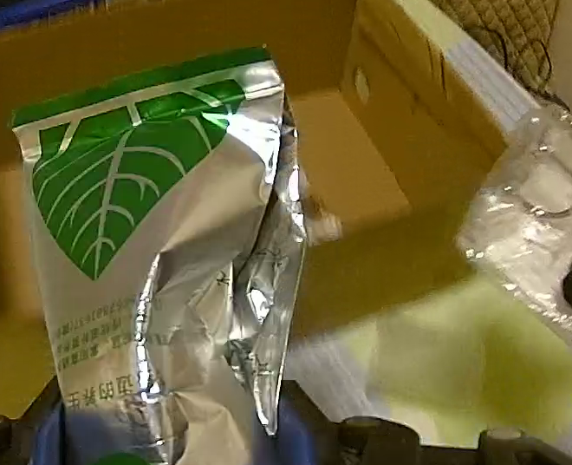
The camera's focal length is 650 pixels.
[request] checking depth order, the spot at (x=548, y=419) or the spot at (x=236, y=241) nearer the camera? Answer in JSON.
[reply] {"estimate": "spot at (x=236, y=241)"}
[request] How far from the camera would you say the spot at (x=235, y=211) is (cm)? Answer in JSON.
[reply] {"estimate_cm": 13.4}
[request] Tell me the distance from the viewpoint to the spot at (x=562, y=64). In cm, please. Answer in JSON.
[reply] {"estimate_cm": 106.9}
[request] does the camera sit more than 6.7 cm from the foil pouch located at (x=160, y=251)
Answer in JSON.
[reply] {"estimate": true}
